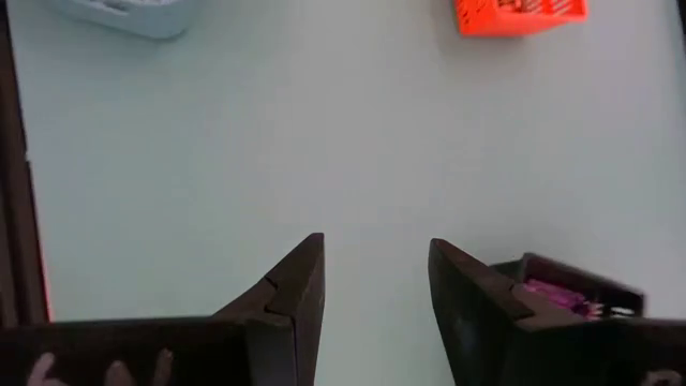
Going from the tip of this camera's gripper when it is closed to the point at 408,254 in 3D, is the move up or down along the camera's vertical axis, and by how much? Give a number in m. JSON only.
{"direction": "down", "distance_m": 0.031}

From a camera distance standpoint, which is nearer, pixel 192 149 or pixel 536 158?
pixel 192 149

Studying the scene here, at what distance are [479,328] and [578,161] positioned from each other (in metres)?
0.378

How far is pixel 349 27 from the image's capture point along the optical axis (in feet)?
0.962

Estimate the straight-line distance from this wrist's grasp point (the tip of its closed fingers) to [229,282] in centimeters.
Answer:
16.6

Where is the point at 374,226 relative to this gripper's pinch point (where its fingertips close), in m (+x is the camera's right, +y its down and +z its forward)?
(0.014, 0.007, 0.173)

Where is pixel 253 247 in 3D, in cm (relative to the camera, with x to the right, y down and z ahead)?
(-6.5, 3.7, 24.9)

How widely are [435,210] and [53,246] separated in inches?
10.83

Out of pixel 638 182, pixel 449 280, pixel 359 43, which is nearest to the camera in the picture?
pixel 449 280

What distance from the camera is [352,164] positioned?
281 millimetres

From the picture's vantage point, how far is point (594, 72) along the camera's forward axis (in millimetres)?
395

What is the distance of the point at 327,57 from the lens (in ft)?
0.930

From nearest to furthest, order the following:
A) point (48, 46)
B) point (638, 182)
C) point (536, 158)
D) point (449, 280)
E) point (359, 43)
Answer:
1. point (449, 280)
2. point (48, 46)
3. point (359, 43)
4. point (536, 158)
5. point (638, 182)

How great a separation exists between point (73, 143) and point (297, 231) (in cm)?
15.6

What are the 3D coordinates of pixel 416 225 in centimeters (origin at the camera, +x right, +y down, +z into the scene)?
(6.2, 2.6, 29.5)

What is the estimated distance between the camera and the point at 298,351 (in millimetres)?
70

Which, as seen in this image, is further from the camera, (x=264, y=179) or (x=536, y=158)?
(x=536, y=158)

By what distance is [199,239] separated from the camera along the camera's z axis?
0.238 meters

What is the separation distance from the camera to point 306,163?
10.57 inches

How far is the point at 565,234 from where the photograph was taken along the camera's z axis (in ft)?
1.155

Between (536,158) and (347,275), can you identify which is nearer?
(347,275)

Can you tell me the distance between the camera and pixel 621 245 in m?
0.380

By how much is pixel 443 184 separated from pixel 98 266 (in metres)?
0.266

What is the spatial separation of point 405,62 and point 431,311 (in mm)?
218

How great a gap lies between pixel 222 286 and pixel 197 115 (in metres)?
0.122

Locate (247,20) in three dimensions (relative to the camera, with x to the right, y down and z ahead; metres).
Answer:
(-0.074, -0.134, 0.264)

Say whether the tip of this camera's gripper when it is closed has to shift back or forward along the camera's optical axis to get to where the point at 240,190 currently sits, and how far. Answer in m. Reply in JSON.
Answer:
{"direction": "forward", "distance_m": 0.141}
